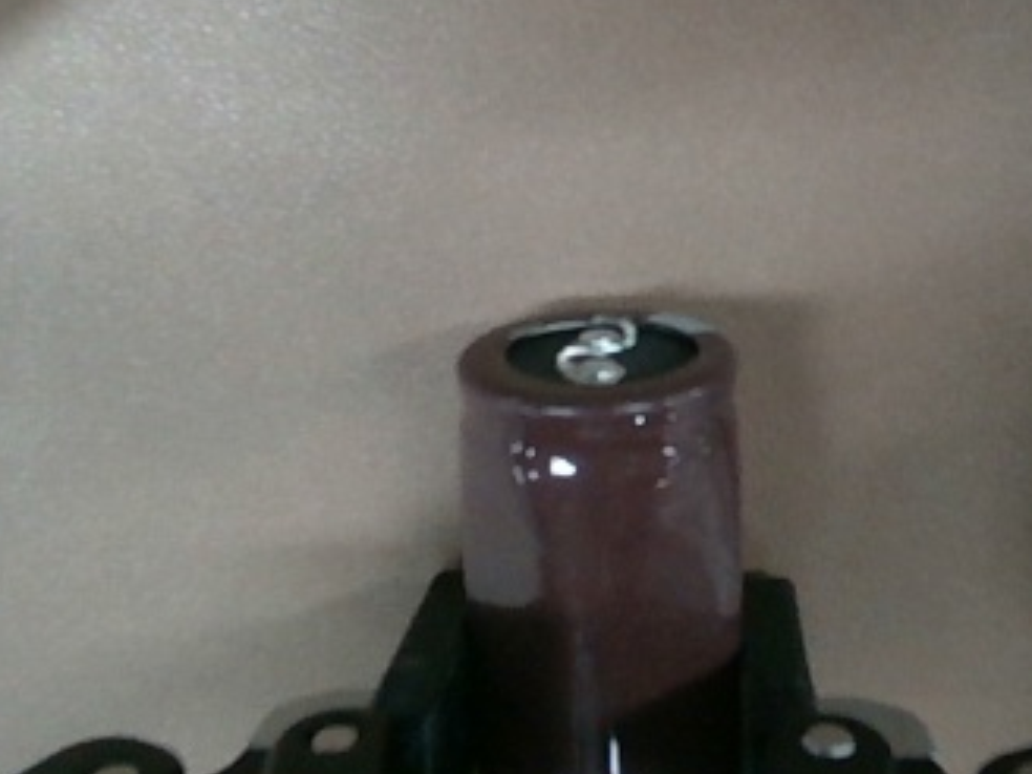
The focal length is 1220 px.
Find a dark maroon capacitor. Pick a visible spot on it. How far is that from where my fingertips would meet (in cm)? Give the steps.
Where the fingertips would meet: pixel (610, 688), depth ≈ 16.4 cm
Dark maroon capacitor: pixel (596, 435), depth ≈ 12.2 cm
Ahead = object depth − fingertip depth = 12.2 − 16.4 = -4.2 cm
Right of the fingertips ≈ 0.1 cm
Down from the fingertips ≈ -4.1 cm
Straight-line distance = √(ahead² + right² + down²) = √((-4.2)² + 0.1² + (-4.1)²) = 5.9 cm
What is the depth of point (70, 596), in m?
0.16
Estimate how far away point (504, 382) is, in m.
0.13
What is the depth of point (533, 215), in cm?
14.9
